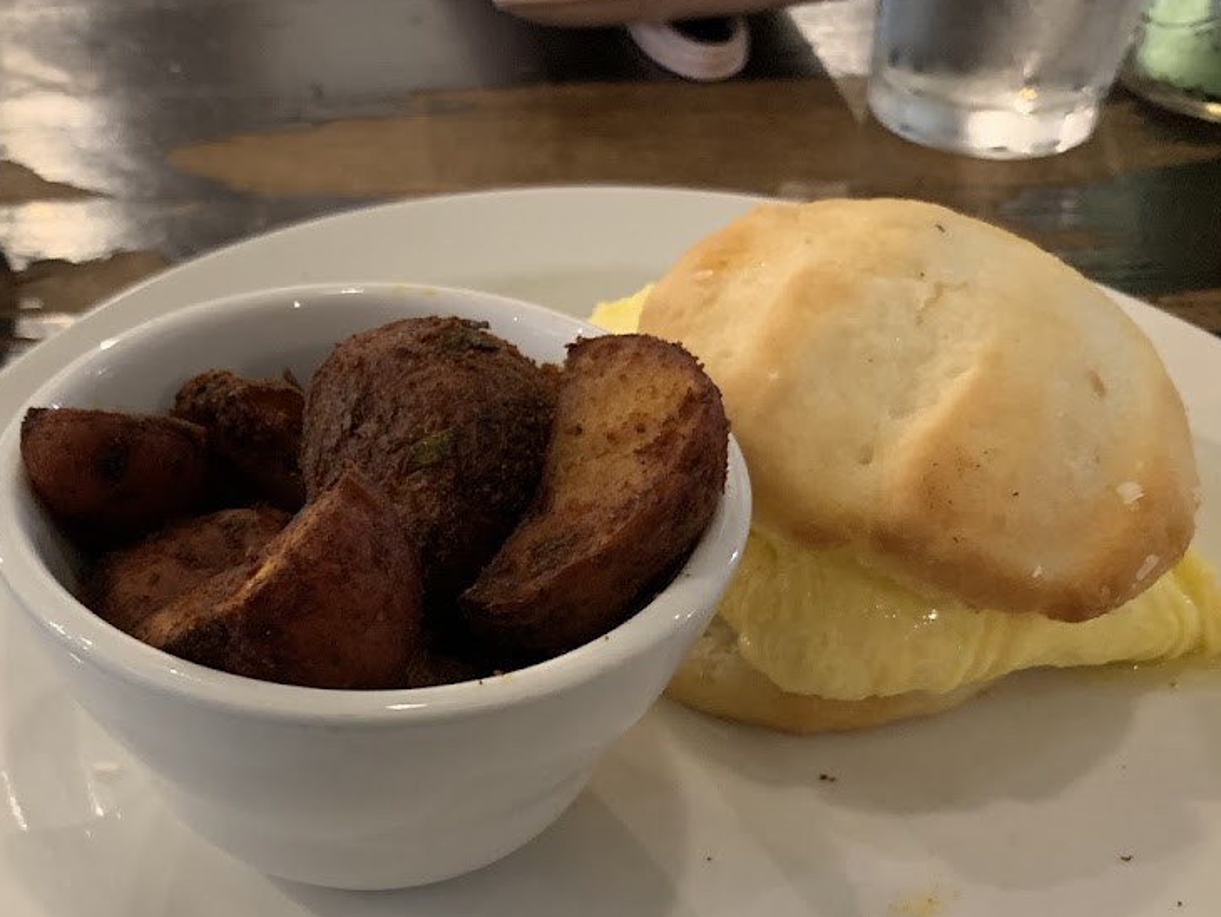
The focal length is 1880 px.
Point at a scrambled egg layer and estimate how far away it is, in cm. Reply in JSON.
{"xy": [930, 631], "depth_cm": 31.3}
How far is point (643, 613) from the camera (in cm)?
25.7
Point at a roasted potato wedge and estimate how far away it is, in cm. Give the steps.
Pixel: (606, 496)
Edges: (522, 651), (683, 350)
Span in the image = sqrt((683 - 522)^2 + (651 - 350)^2) = 341 px
Real span ≈ 4.7 cm
Distance from the camera = focal length * real span / span in the image = 1880 * 4.7 / 341 = 25.9 cm
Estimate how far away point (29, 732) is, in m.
0.311
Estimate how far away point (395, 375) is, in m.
0.277
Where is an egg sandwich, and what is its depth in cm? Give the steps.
Pixel: (932, 466)
Edges: (703, 241), (1178, 658)
Span in the image = sqrt((1178 - 703)^2 + (658 - 241)^2) = 632 px
Real span ≈ 10.5 cm
Distance from the camera = focal length * real span / span in the image = 1880 * 10.5 / 632 = 31.2 cm
